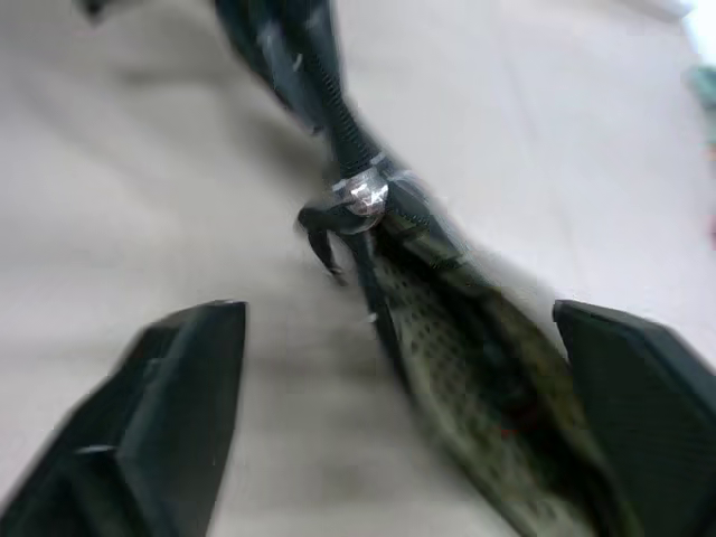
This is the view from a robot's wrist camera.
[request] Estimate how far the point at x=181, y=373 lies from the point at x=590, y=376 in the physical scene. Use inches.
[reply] roughly 3.0 in
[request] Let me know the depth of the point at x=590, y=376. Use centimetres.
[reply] Close to 8.8 cm.
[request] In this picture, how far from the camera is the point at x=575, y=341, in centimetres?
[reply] I'd estimate 9.3 cm.
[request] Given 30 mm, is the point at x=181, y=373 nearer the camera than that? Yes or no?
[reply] No
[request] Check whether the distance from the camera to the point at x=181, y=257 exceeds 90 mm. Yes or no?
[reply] Yes
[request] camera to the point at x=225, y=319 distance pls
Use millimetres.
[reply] Looks like 88 mm.
